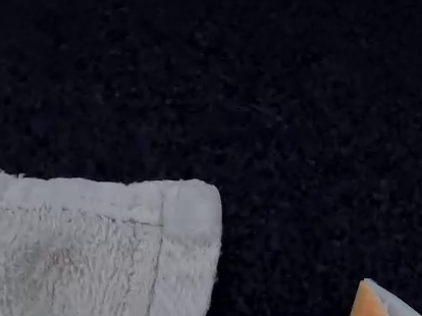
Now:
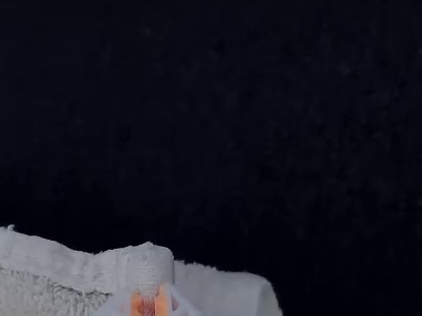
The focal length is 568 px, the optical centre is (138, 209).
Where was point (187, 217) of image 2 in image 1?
out of view
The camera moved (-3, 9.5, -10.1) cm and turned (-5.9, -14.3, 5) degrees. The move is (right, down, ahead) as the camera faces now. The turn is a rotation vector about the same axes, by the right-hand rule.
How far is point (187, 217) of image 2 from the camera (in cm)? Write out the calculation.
Same point in image 1: out of view, so can't triangulate
Depth ≈ 23.0 cm
